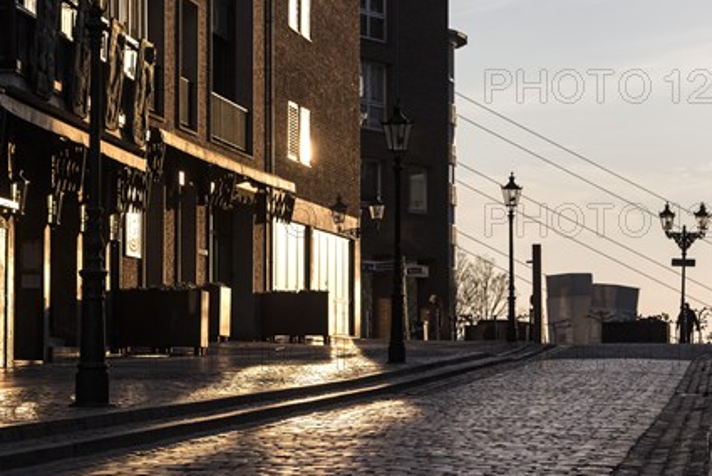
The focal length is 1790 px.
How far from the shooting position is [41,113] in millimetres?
24122

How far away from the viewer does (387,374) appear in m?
24.2

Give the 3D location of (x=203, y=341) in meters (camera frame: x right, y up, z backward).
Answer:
(-2.58, -1.75, -30.17)

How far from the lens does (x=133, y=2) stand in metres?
30.5

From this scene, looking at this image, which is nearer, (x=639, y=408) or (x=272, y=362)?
(x=639, y=408)

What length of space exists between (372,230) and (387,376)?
141 feet

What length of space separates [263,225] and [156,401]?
2499 cm

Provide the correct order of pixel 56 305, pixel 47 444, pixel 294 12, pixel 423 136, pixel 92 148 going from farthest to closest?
pixel 423 136
pixel 294 12
pixel 56 305
pixel 92 148
pixel 47 444

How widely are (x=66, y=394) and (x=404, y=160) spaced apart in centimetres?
5004

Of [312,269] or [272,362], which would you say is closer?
[272,362]

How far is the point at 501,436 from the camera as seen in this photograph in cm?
1461

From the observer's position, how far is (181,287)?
2965 centimetres

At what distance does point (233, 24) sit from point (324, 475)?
96.1ft

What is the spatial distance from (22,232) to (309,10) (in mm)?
20555

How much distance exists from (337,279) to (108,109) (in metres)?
22.0

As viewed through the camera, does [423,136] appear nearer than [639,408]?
No

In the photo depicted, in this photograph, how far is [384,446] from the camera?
44.2ft

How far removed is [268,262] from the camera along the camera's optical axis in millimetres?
41741

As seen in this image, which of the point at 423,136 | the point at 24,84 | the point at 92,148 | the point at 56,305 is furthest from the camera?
the point at 423,136

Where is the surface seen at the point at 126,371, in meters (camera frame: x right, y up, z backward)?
(-3.07, -1.78, -23.78)

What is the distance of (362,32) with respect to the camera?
66655 mm

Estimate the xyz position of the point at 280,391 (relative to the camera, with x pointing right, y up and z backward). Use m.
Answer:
(-0.79, -1.61, -18.67)

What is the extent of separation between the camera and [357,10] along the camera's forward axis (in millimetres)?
52849
